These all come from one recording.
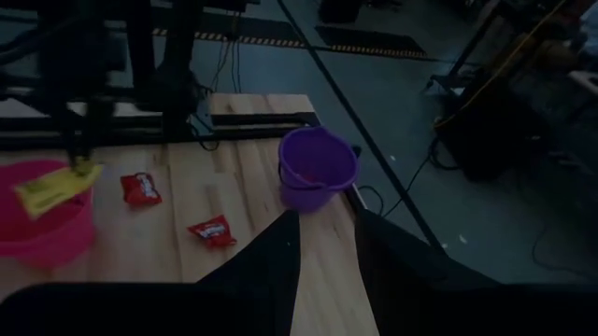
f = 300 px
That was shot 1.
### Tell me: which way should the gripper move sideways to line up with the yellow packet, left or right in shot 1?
Left.

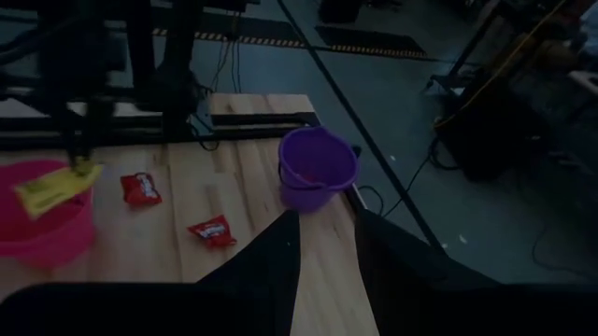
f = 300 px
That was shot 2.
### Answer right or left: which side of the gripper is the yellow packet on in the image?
Left.

